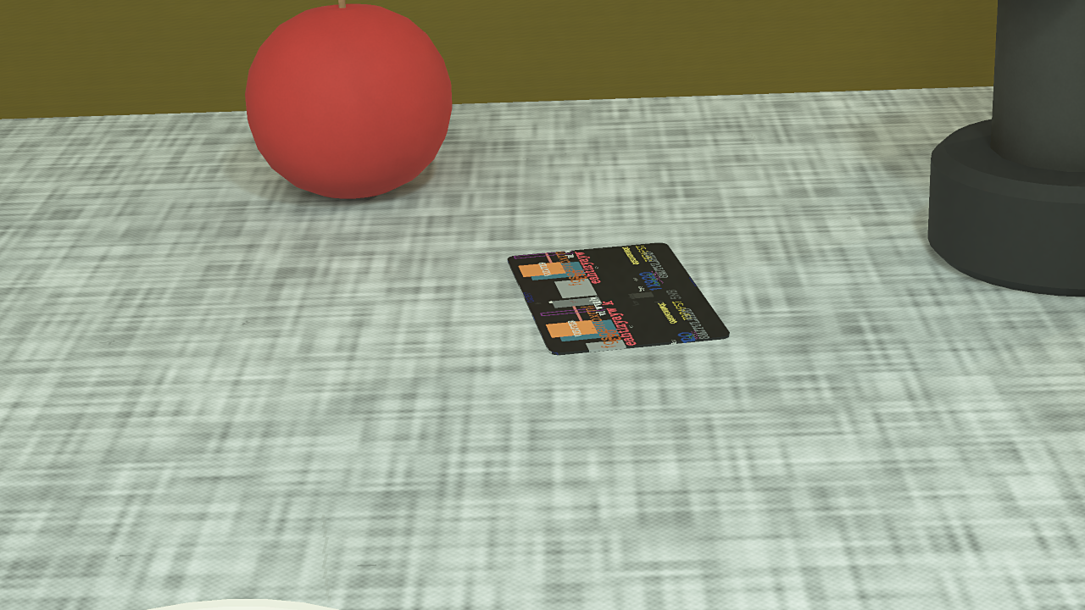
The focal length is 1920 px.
is the camera less than 1 m away from the card at (614, 299)
True or false?
Answer:
True.
is the camera less than 1 m away from pixel (577, 310)
True or false?
Answer:
True.
is the camera less than 0.2 m away from pixel (162, 590)
True or false?
Answer:
False.
